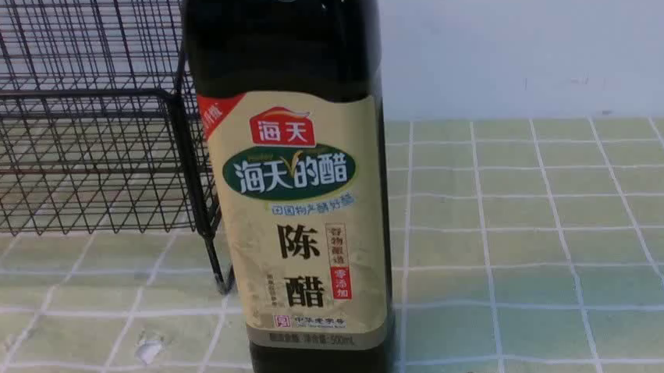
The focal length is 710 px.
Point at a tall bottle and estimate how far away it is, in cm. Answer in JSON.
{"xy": [281, 18], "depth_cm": 22.8}
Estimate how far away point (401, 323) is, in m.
0.382
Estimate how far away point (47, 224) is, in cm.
47.3
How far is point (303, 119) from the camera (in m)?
0.248
